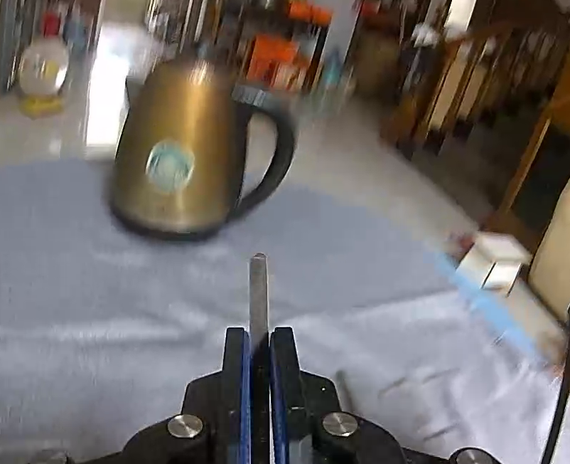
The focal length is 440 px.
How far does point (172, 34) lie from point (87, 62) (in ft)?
4.48

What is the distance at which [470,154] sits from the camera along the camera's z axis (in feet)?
9.48

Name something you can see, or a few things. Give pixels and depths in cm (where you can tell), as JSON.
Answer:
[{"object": "grey tablecloth", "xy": [4, 309], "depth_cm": 34.0}, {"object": "brass-coloured electric kettle", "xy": [182, 167], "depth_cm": 46.7}, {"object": "thin dark metal chopstick", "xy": [258, 288]}]

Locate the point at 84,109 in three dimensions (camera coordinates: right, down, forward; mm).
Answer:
(-1181, -729, 2329)

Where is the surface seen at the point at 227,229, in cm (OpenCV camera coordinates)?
(-7.5, -0.3, 56.4)

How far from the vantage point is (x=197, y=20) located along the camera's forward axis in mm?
4133

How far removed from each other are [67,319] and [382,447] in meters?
0.36

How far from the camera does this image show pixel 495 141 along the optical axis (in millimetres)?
2918

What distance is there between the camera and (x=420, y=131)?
311.4cm

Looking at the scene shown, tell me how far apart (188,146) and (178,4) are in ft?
14.48

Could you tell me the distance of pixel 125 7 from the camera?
12.975 ft

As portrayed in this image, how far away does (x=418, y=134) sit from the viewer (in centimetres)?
312.3

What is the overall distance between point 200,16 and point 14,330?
14.722 ft

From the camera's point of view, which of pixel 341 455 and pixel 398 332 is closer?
pixel 341 455

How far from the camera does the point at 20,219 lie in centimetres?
45.1

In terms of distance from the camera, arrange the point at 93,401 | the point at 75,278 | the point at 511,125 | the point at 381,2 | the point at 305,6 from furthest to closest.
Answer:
the point at 381,2 → the point at 305,6 → the point at 511,125 → the point at 75,278 → the point at 93,401

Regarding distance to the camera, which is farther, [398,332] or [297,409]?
[398,332]

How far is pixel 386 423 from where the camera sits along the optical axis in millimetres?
366
